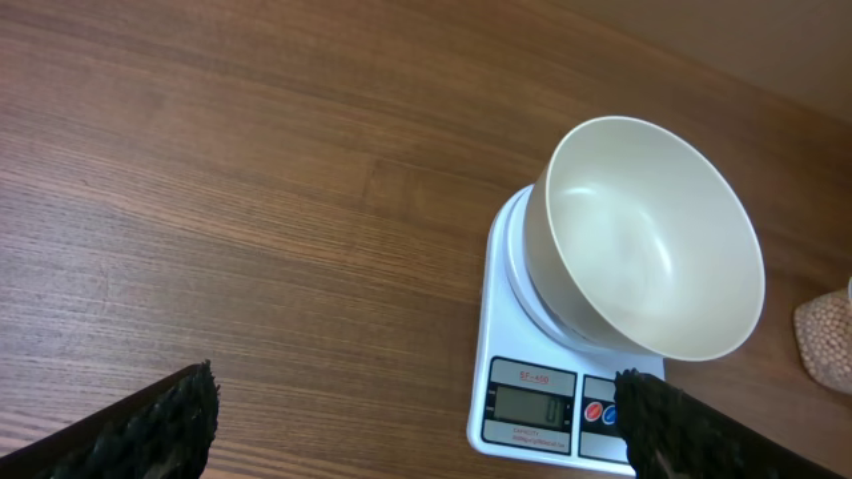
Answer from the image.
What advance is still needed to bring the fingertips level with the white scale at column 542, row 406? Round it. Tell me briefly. 6 inches from the fingertips.
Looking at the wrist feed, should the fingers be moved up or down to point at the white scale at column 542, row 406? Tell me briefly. Down, in the camera frame.
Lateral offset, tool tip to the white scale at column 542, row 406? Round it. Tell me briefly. My estimate is 3 inches to the right.
